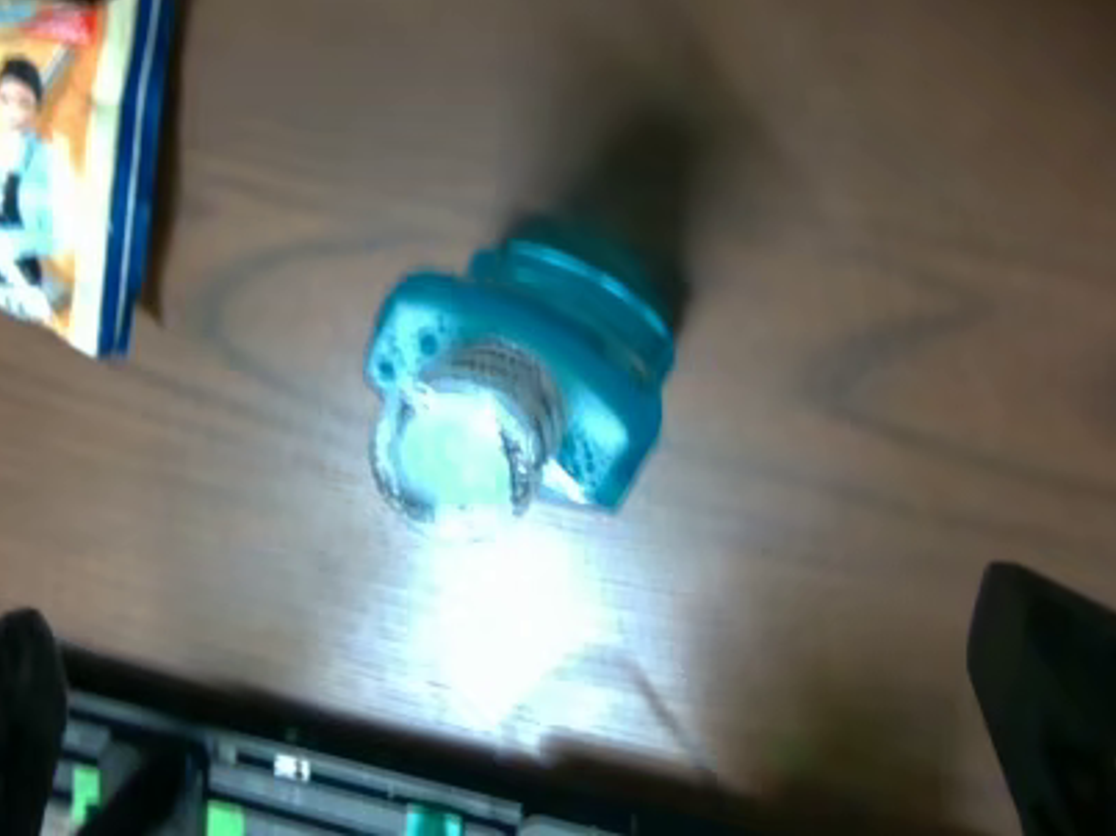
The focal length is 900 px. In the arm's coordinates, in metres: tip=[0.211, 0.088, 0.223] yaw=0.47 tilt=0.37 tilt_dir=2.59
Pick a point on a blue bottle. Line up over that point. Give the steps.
Blue bottle: at (524, 347)
Spot straight below the gripper: (583, 444)
Gap right in the picture: about -0.013 m
Gap up in the picture: about 0.021 m
Picture right, in the arm's axes = (cos(yaw), sin(yaw)) = (cos(0.47), sin(0.47)) = (0.892, 0.453)
Picture up, in the arm's axes = (-sin(yaw), cos(yaw)) = (-0.453, 0.892)
Move = gap right * picture right + gap up * picture up = -0.013 * (0.892, 0.453) + 0.021 * (-0.453, 0.892) = (-0.021, 0.013) m
Target = tip + move = (0.211, 0.088) + (-0.021, 0.013) = (0.190, 0.101) m
Length of the move = sqrt((-0.021)^2 + 0.013^2) = 0.025 m
Lined up before the move (within 0.02 m)? 0.025 >= 0.02, so no
